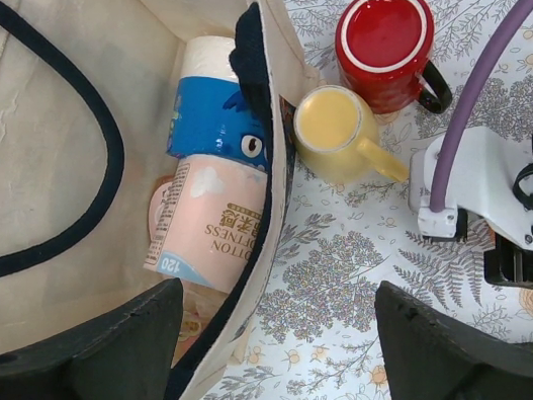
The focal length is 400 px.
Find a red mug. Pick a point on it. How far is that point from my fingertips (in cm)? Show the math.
Where the fingertips would meet: at (276, 287), depth ≈ 14.9 cm
Red mug: at (384, 29), depth ≈ 32.8 cm
Ahead = object depth − fingertip depth = 32.8 − 14.9 = 17.9 cm
Right of the fingertips ≈ 8.8 cm
Down from the fingertips ≈ -19.1 cm
Total distance = √(ahead² + right² + down²) = √(17.9² + 8.8² + (-19.1)²) = 27.6 cm
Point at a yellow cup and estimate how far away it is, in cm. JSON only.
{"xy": [337, 130], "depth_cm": 32.0}
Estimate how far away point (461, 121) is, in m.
0.170
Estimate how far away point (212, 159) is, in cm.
32.2
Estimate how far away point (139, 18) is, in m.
0.328
